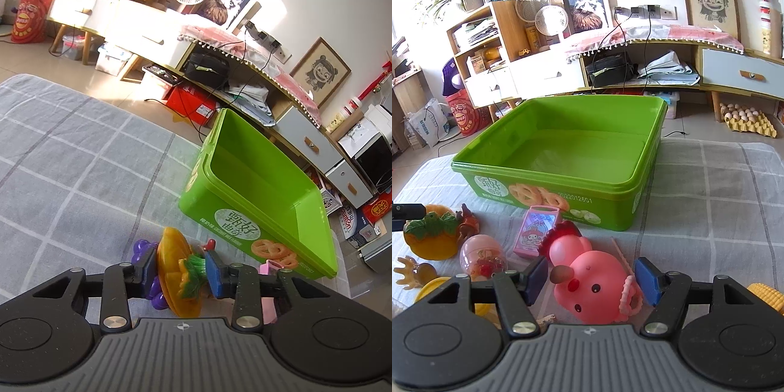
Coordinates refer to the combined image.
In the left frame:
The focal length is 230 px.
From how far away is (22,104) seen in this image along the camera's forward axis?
0.215m

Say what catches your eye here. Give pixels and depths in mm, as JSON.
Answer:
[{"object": "orange pumpkin toy", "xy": [172, 271], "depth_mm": 129}]

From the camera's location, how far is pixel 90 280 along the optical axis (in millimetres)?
86

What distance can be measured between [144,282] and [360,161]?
1428mm

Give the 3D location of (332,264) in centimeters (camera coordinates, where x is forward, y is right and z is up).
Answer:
(28.4, 20.7, -10.0)

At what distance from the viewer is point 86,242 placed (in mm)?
178

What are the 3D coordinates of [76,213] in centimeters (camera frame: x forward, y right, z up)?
(18.7, -11.0, -1.6)

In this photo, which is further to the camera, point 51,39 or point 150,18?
point 51,39

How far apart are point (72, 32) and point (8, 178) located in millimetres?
1127

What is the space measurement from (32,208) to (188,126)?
38.20 inches

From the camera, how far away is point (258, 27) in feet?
3.113

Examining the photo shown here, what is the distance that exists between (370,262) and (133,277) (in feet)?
6.980

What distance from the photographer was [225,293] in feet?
0.334

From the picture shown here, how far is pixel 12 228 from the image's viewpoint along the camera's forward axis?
0.144 meters

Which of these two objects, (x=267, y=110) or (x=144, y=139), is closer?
(x=144, y=139)

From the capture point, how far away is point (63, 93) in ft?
0.874

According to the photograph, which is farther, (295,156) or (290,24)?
(295,156)

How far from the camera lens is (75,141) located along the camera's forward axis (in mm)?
233
